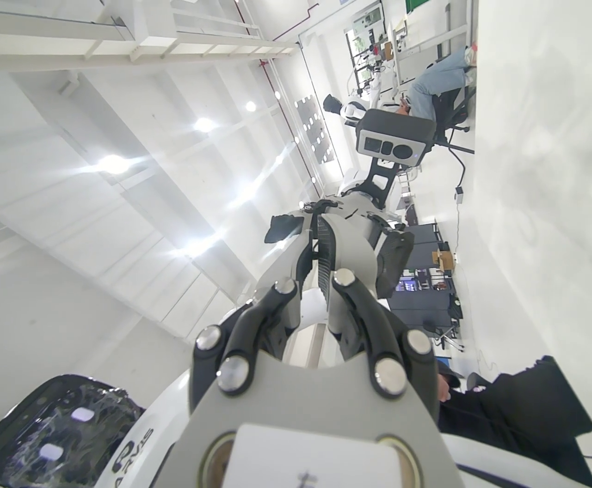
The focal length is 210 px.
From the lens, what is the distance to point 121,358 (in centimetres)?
357.2

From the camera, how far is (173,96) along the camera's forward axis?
13.951ft

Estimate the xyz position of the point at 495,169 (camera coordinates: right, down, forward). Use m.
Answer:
(0.243, -0.079, 0.276)

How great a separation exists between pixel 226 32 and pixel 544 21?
703.4 cm

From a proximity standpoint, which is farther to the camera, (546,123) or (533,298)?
(533,298)

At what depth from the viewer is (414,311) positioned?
4.486m

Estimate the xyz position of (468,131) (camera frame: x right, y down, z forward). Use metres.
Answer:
(1.605, -1.012, 2.141)

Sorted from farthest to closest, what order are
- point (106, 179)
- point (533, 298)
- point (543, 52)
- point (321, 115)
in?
point (321, 115) > point (106, 179) > point (533, 298) > point (543, 52)

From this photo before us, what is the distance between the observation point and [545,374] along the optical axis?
2.154 ft

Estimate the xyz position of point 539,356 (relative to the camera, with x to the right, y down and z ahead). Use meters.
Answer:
(1.796, 1.024, 1.637)

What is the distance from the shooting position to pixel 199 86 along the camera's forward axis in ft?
15.205

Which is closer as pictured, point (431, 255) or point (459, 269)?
point (459, 269)

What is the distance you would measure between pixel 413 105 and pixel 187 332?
5.550m

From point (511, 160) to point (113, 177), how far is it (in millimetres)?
5128

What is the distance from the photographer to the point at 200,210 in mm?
4531

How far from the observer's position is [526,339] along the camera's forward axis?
70.71 inches

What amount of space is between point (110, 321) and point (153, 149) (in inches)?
123.13

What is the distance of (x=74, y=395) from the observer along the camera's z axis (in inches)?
16.18

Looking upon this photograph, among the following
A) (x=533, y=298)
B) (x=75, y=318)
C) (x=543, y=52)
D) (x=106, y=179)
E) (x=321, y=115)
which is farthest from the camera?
(x=321, y=115)

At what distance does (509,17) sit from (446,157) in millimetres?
3616

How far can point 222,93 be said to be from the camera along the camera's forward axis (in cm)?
501.8

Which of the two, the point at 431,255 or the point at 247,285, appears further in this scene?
the point at 247,285

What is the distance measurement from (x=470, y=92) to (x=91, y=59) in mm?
5428
